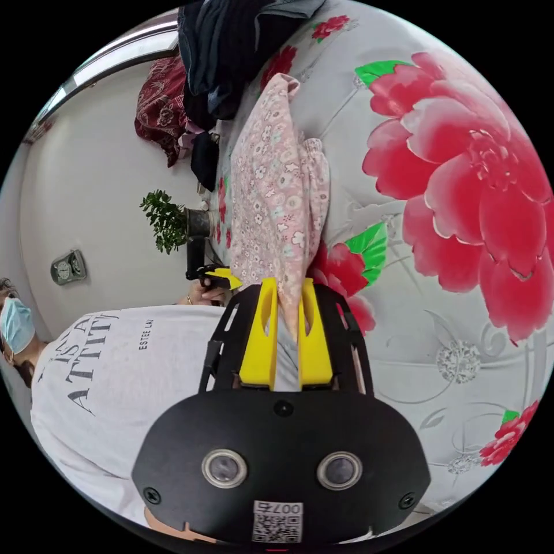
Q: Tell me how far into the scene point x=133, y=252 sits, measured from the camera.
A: ~106.4 centimeters
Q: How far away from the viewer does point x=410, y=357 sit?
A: ~9.2 centimeters
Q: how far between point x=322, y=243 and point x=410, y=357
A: ~13.5 centimeters
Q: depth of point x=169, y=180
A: ~101.0 centimeters
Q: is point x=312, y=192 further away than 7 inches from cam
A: Nope
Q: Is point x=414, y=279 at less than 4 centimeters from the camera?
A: Nope
